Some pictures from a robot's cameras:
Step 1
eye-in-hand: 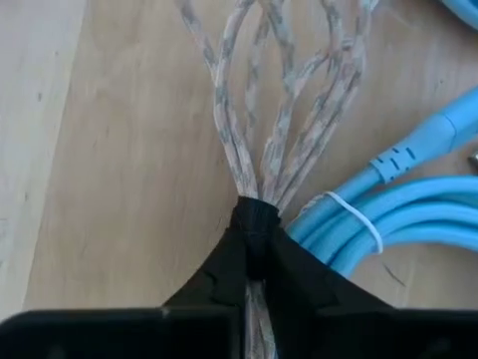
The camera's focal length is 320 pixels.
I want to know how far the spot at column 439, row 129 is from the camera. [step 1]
10.1 cm, roughly.

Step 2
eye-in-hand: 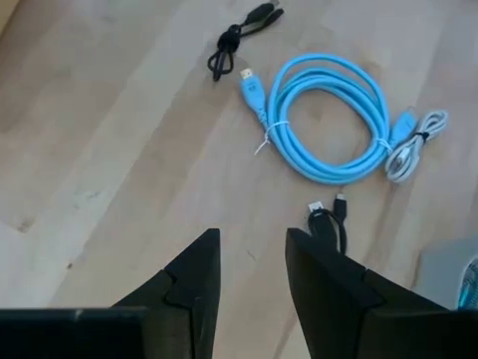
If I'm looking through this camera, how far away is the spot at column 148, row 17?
I'd say 33.2 cm.

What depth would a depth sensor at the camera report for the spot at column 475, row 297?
Roughly 30.4 cm from the viewpoint.

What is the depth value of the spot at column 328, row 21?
That's 38.2 cm.

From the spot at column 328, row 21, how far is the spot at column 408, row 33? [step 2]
That's roughly 10.6 cm.

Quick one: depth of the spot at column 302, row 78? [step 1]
11.4 cm.

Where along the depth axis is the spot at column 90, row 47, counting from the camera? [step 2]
It's roughly 30.9 cm from the lens.

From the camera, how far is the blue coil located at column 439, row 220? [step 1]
About 10.8 cm.

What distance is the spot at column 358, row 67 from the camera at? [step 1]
I'd say 11.9 cm.

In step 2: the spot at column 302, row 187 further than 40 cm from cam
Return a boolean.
false

